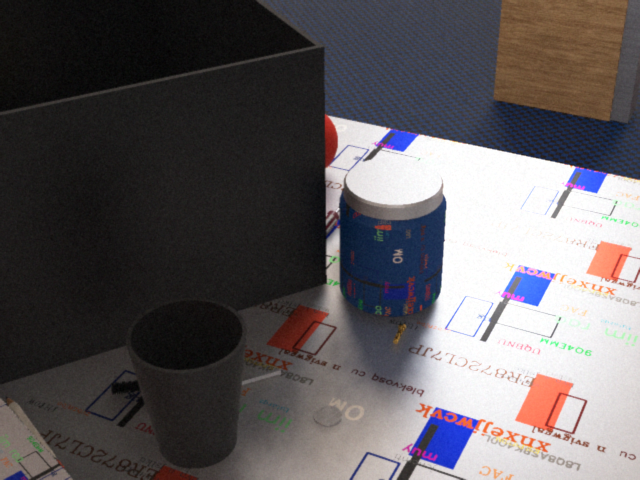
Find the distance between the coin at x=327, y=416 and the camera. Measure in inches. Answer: 29.8
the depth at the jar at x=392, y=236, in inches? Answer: 31.8
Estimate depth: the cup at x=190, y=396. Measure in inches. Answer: 26.3
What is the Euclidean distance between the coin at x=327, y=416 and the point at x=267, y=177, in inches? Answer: 7.6
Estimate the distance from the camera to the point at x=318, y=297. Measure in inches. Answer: 34.8
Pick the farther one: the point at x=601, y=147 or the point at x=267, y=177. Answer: point at x=601, y=147
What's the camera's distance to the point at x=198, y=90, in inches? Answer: 29.5
